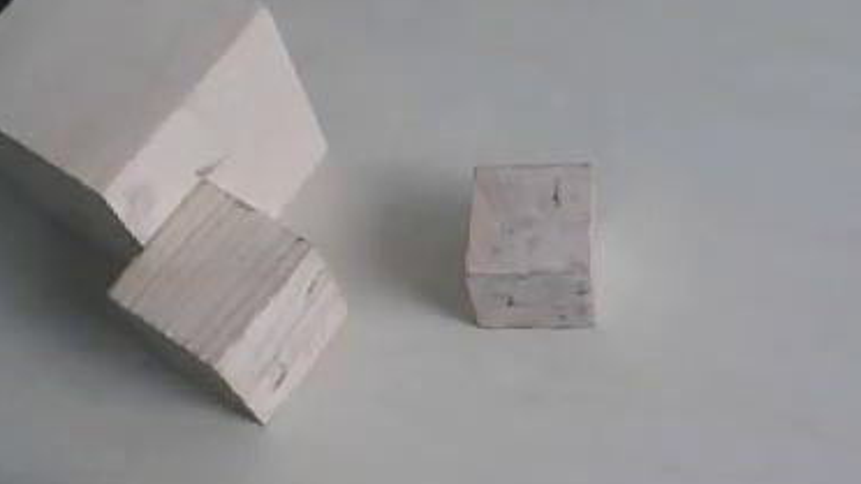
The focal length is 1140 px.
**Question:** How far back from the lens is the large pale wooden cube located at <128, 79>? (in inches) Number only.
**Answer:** 14

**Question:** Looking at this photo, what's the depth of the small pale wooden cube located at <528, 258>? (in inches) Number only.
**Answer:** 14

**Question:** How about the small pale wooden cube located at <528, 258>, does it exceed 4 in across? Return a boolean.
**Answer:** false

